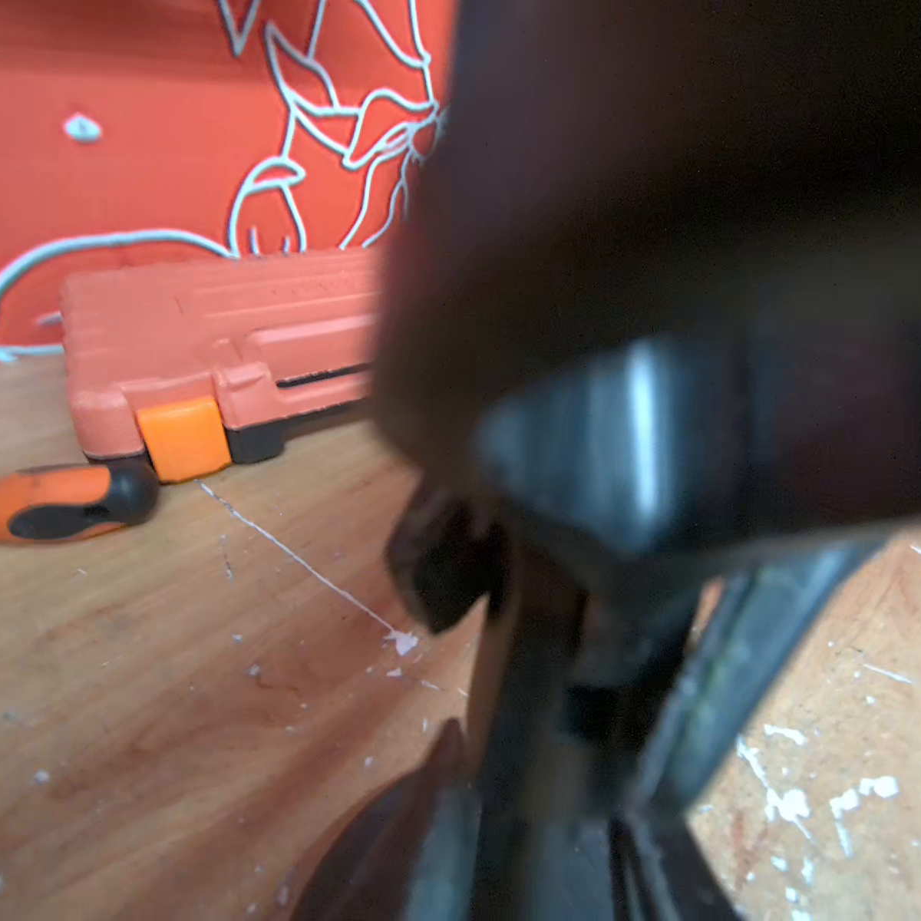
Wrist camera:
To set a cup down as far from the orange screwdriver at x=82, y=500 as possible, which side of the image should it go on, left or right?
Answer:
right
Would the centre of the photo get closer to the orange tool case at x=210, y=353 if the orange tool case at x=210, y=353 were nudged slightly leftward?
Answer:
no
Would panning the wrist camera slightly right bring the orange tool case at x=210, y=353 nearer the image centre?
Answer:
no
